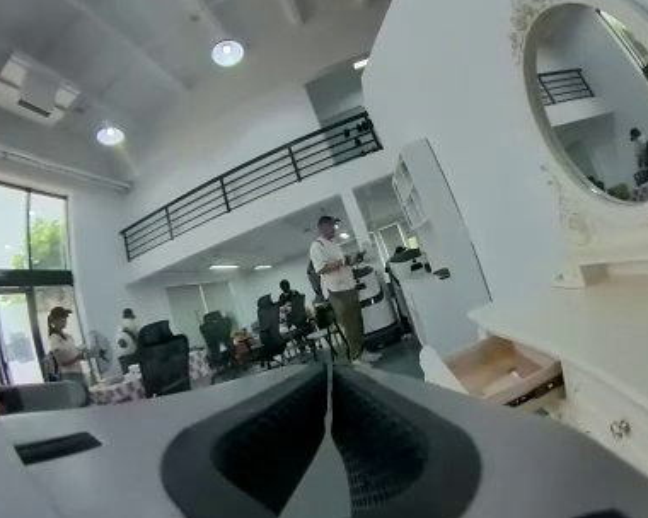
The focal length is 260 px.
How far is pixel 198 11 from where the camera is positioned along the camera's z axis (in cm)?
305.5

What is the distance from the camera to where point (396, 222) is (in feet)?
20.528

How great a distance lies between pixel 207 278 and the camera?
6.706 m

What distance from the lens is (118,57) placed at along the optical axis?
328.2 cm

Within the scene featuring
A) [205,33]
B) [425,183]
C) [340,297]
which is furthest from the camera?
[205,33]

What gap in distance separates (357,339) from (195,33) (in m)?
6.008

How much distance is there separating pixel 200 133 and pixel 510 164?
583.2 centimetres

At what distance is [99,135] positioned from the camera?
380.9 cm

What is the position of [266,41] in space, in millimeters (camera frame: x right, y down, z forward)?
(-1336, -4873, 4558)

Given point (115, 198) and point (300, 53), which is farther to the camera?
point (115, 198)

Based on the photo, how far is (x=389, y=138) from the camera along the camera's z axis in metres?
3.395

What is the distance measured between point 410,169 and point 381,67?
1276mm

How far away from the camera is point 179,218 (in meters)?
5.000

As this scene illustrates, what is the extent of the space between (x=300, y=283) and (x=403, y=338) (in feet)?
14.372

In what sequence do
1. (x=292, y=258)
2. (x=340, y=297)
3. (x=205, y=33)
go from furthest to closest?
(x=292, y=258) → (x=205, y=33) → (x=340, y=297)

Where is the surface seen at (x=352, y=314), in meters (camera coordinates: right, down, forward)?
(0.322, 0.645, 2.944)

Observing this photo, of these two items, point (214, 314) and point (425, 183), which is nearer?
point (425, 183)

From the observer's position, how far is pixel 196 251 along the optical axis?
4.810m

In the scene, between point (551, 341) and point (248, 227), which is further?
point (248, 227)

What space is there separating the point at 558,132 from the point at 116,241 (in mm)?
7393

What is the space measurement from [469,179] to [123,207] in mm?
7234

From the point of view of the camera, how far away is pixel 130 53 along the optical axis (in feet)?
10.954

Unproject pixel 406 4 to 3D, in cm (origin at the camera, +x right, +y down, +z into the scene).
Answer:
(50.2, -154.0, 108.3)
